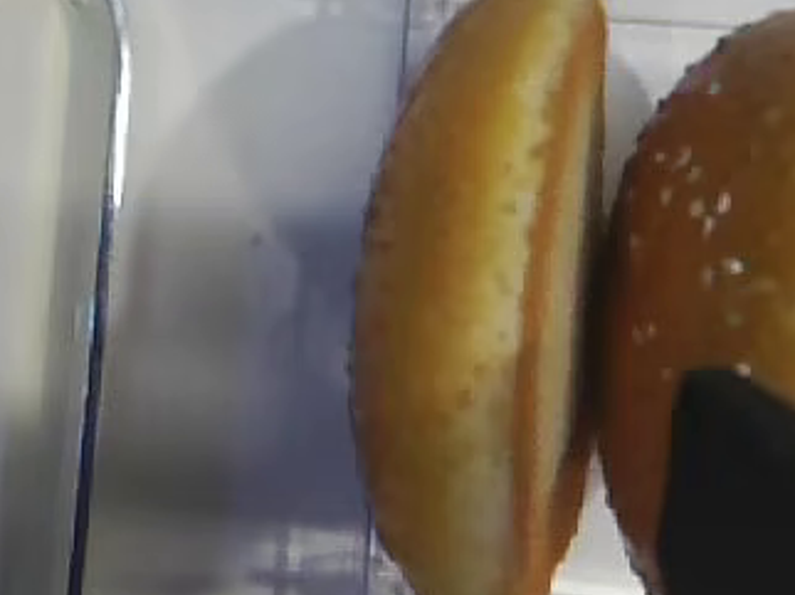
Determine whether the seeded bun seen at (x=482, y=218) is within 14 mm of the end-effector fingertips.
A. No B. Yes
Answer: A
